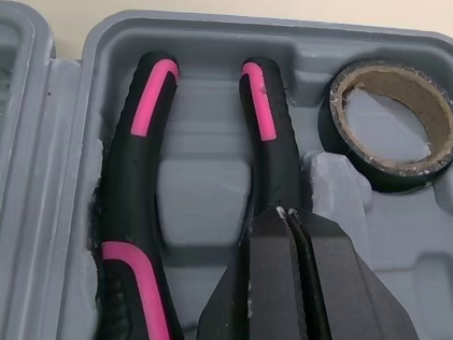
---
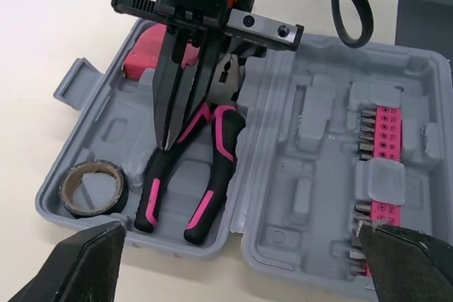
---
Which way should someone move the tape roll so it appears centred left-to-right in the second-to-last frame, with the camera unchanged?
left
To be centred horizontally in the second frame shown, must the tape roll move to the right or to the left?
right
